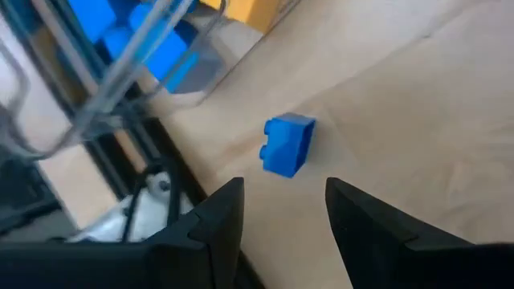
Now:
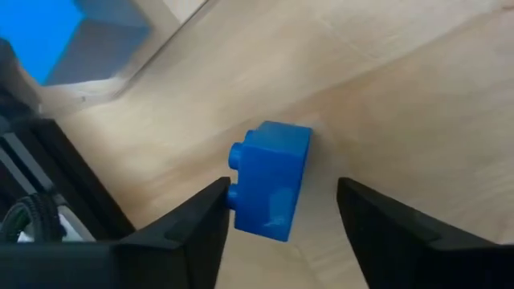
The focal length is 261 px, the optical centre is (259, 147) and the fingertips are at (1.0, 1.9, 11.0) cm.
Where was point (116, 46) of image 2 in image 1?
[205, 72]
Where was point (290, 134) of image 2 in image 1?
[299, 122]
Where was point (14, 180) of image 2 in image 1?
[134, 157]
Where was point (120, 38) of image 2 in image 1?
[208, 67]
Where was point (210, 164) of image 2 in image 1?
[256, 142]
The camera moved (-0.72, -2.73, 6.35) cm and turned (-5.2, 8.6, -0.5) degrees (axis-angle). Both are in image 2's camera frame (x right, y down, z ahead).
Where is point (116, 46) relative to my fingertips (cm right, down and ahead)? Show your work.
In image 1: (205, 72)
Lens distortion: small
Without the rotation = (205, 72) rotated by (5.2, -8.6, 0.5) degrees = (161, 41)
Disparity in x = 161 - 116 = 45 px
Pixels from centre = 161 - 259 = -98 px
Depth = (focal length · move right - pixels from centre · move ahead) / disparity = (261 · (-0.72) - (-98) · 6.35) / 45 = (-187.92 - (-622.3)) / 45 = 434.38 / 45 = 9.7 cm
Right of the camera = (x - centre x) · depth / focal length = (116 - 259) · 9.7 / 261 = -5.3 cm
Down from the camera = (y - centre y) · depth / focal length = (46 - 147) · 9.7 / 261 = -3.8 cm
Offset = (right, down, depth) - fingertips = (-5.3, -3.8, 9.7) - (1.0, 1.9, 11.0) = (-6.3, -5.7, -1.3) cm
If I closed now, would that point be between the fingertips? no
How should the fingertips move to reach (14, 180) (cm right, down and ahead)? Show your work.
In image 1: (134, 157)
Lens distortion: small
Without the rotation = (134, 157) rotated by (5.2, -8.6, 0.5) degrees = (82, 132)
Disparity in x = 82 - 14 = 68 px
Pixels from centre = 82 - 259 = -177 px
Depth = (focal length · move right - pixels from centre · move ahead) / disparity = (261 · (-0.72) - (-177) · 6.35) / 68 = (-187.92 - (-1123.95)) / 68 = 936.03 / 68 = 13.8 cm
Right of the camera ≈ -13.1 cm
Down from the camera ≈ 1.8 cm
Offset = (right, down, depth) - fingertips = (-13.1, 1.8, 13.8) - (1.0, 1.9, 11.0) = (-14.1, -0.1, 2.8) cm
If I closed now, would that point be between the fingertips? no
